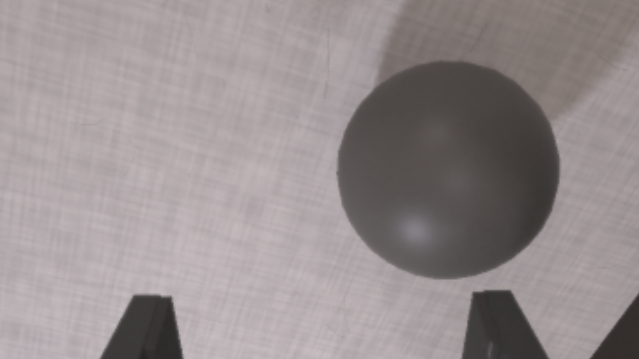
**If I'm looking through this camera, how far away is the point at (188,317) (centimetres)? Round it. Format: JSON**
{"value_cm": 22}

**Let me know the depth of the ball seen at (448,170). Answer in centimetres. Round it. Format: JSON**
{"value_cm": 13}

**For the point at (473,76) and the point at (170,124), which is farther from the camera? Format: JSON**
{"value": "point at (170,124)"}

**What distance is the point at (581,43) from the camera at (centimetres)? Round it. Format: JSON**
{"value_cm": 17}

**Need the farther of the point at (383,156) and the point at (103,244) from the camera. Format: JSON**
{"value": "point at (103,244)"}

**What's the camera's distance to the point at (15,329) (centimetres)? Round it. Format: JSON**
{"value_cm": 22}

**Measure how far the ball seen at (448,170) and the point at (170,124) are from each other. Answer in centimetres. Round it. Format: JSON**
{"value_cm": 9}

**Judging from the image, how far is the point at (188,317) from the point at (473,76) (centimetres)? Round it. Format: JSON**
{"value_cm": 13}

